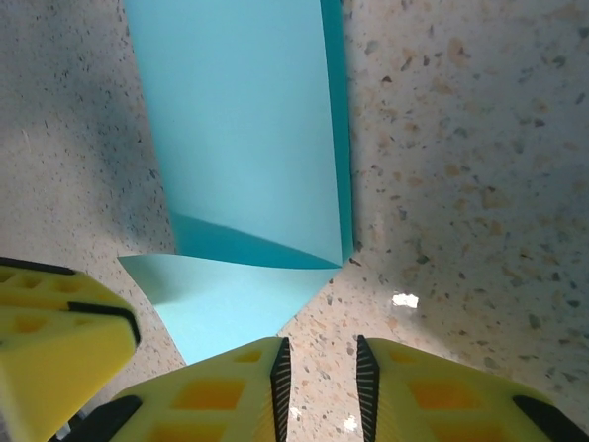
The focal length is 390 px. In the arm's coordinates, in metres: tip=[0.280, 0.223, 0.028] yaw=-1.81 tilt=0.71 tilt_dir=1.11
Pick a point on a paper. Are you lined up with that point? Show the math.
Paper: pixel (238, 119)
Going straight down, the gripper lands at: (373, 316)
Offset right in the image: about -0.049 m
Offset up in the image: about 0.052 m
Image right, in the arm's axes = (cos(yaw), sin(yaw)) = (cos(-1.81), sin(-1.81)) = (-0.237, -0.972)
Image up, in the arm's axes = (-sin(yaw), cos(yaw)) = (0.972, -0.237)
Move = offset right * image right + offset up * image up = -0.049 * (-0.237, -0.972) + 0.052 * (0.972, -0.237) = (0.062, 0.035) m
New position = tip + move = (0.280, 0.223) + (0.062, 0.035) = (0.342, 0.258) m
Distance to move = sqrt(0.062^2 + 0.035^2) = 0.071 m
Lined up (within 0.02 m)? 0.071 >= 0.02, so no
